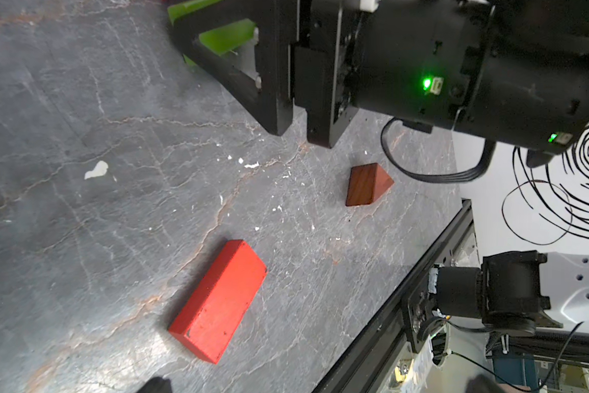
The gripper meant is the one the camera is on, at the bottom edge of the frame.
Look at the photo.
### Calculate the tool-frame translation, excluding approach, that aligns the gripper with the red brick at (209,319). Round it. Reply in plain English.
To line the gripper up with the red brick at (209,319) in its own frame, it should move 6 centimeters left and 5 centimeters down.

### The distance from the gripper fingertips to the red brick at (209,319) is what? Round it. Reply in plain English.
The distance separating the red brick at (209,319) from the fingertips is 11 centimeters.

